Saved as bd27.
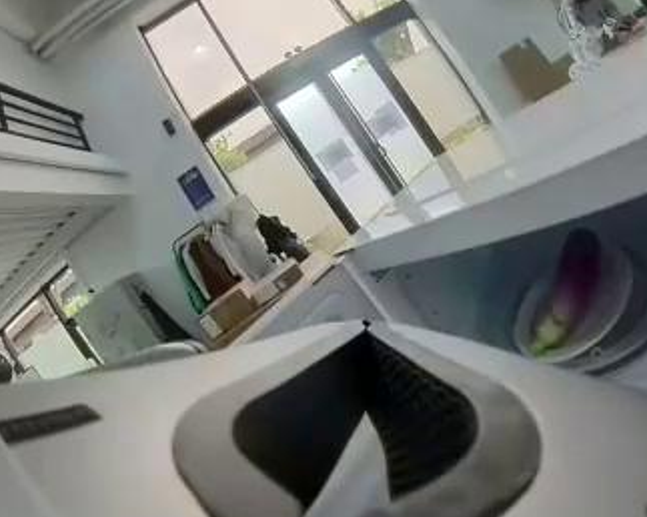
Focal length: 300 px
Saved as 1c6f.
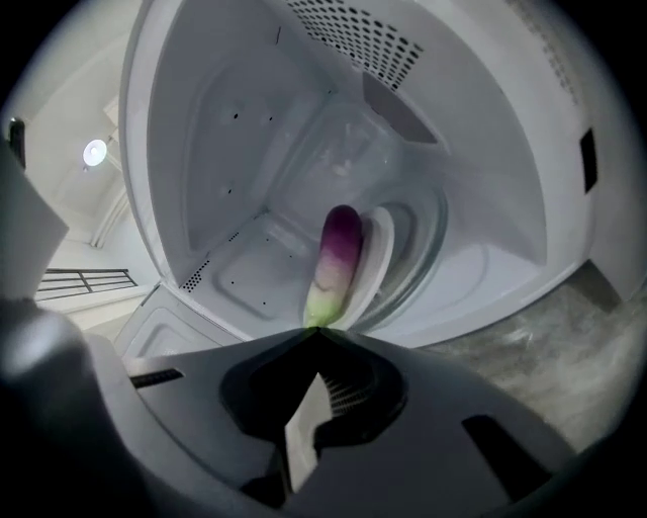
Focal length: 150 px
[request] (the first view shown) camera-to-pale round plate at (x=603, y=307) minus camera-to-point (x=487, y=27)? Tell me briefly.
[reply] Looks like -2.62 metres.
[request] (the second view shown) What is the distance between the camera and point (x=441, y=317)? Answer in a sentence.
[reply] It's 0.07 metres away.
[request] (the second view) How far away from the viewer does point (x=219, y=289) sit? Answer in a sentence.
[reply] The camera is 0.18 metres from point (x=219, y=289).
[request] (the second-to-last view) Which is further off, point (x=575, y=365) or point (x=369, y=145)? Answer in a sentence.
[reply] Point (x=369, y=145) is farther.
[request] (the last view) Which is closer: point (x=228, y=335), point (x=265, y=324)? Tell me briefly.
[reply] point (x=228, y=335)
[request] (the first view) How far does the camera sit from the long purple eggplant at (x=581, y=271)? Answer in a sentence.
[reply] It's roughly 0.26 metres from the lens.
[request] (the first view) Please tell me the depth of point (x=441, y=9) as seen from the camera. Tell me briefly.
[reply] Somewhere near 2.85 metres.
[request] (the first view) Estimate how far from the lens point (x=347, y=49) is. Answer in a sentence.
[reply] I'd estimate 3.27 metres.
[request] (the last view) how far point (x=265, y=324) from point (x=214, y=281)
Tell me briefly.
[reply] ~0.09 metres
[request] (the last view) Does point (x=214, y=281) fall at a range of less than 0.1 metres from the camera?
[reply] No
